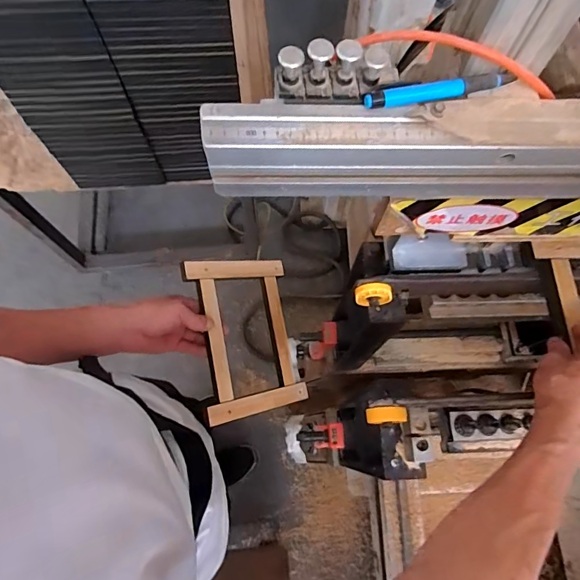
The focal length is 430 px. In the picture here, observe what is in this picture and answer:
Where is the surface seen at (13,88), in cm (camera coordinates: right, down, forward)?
(-44.3, -32.3, 70.5)

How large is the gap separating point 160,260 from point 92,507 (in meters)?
1.361

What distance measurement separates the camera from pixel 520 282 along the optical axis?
0.578 m

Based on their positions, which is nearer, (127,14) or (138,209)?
(127,14)

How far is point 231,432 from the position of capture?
1.461 m

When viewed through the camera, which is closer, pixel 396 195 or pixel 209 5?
pixel 396 195

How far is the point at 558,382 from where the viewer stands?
44.1 centimetres

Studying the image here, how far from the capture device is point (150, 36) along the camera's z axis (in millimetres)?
629

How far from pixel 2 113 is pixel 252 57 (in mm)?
734

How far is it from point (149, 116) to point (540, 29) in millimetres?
650

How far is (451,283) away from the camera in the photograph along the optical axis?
57.0 cm

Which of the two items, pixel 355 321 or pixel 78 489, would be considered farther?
pixel 355 321

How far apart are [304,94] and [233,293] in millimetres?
1258

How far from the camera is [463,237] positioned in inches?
18.76

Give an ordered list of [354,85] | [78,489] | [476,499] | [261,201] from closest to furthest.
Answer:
[78,489] → [354,85] → [476,499] → [261,201]

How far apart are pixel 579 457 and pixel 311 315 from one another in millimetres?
1232

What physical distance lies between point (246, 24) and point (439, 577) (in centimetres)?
69.6

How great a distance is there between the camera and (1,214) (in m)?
1.849

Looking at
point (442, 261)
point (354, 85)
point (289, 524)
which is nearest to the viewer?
point (354, 85)

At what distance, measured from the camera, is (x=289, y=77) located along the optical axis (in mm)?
323

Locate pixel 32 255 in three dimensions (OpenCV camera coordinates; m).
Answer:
(-1.091, -0.145, 1.863)

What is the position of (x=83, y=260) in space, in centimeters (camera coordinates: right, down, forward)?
(-73.0, -10.7, 154.8)

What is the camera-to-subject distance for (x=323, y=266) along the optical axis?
1.675 meters
